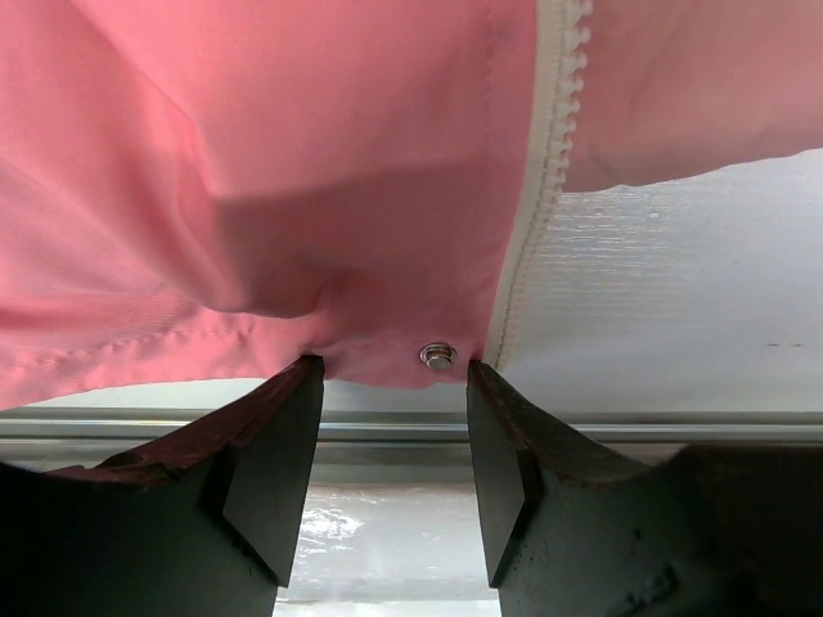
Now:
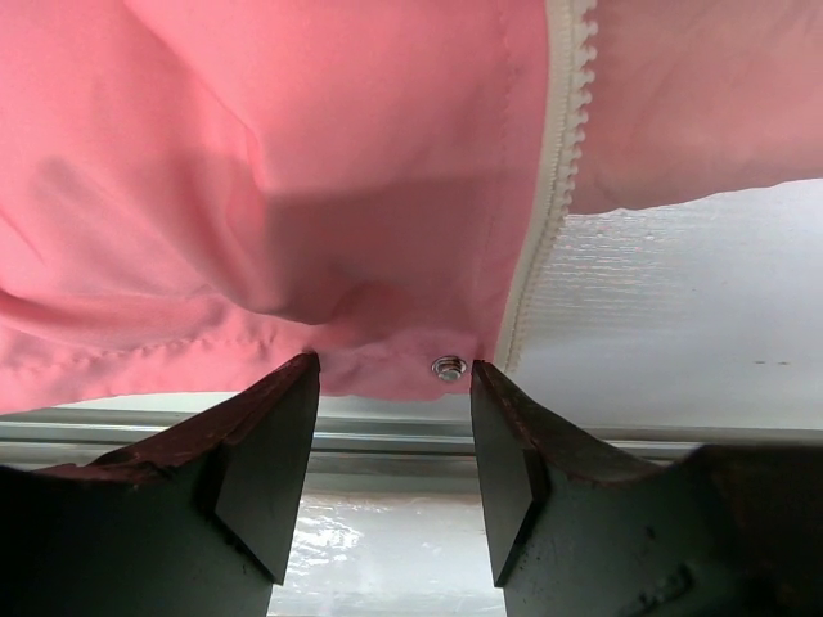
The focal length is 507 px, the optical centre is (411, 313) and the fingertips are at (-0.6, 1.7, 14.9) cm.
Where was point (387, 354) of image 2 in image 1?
[372, 342]
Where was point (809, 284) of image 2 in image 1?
out of view
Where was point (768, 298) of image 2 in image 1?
[784, 278]
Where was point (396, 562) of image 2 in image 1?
[396, 550]
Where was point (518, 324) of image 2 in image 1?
[511, 311]
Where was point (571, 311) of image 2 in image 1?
[569, 296]
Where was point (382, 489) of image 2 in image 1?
[378, 479]
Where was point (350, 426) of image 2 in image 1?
[342, 415]
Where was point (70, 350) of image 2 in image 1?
[32, 352]
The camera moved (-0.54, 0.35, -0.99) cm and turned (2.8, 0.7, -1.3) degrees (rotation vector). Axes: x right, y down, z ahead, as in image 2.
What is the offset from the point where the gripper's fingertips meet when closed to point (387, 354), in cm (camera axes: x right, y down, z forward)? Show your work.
Same point in image 1: (372, 342)
Lens distortion: small
Without the rotation = (372, 342) rotated by (-2.8, -0.7, 1.3) degrees = (365, 366)
Shift in x = 365 - 387 = -22 px
Pixels from centre = 365 - 411 = -46 px
Depth = (focal length * move right - pixels from centre * move ahead) / shift = (507 * (-0.54) - (-46) * (-0.99)) / (-22) = (-273.78 - 45.54) / (-22) = -319.32 / (-22) = 14.5 cm
Right of the camera = (x - centre x) * depth / focal length = (387 - 411) * 14.5 / 507 = -0.7 cm
Down from the camera = (y - centre y) * depth / focal length = (354 - 313) * 14.5 / 507 = 1.2 cm
From the fingertips = (right, down, depth) - fingertips = (-0.7, 1.2, 14.5) - (-0.6, 1.7, 14.9) = (-0.1, -0.5, -0.4) cm
Between the fingers? yes
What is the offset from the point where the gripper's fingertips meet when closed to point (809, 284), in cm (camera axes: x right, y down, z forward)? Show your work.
Same point in image 1: out of view, so can't triangulate
Estimated depth ≈ 13.9 cm
Right of the camera ≈ 11.1 cm
Down from the camera ≈ -0.8 cm
From the fingertips = (right, down, depth) - fingertips = (11.1, -0.8, 13.9) - (-0.6, 1.7, 14.9) = (11.7, -2.5, -1.0) cm
Between the fingers? no
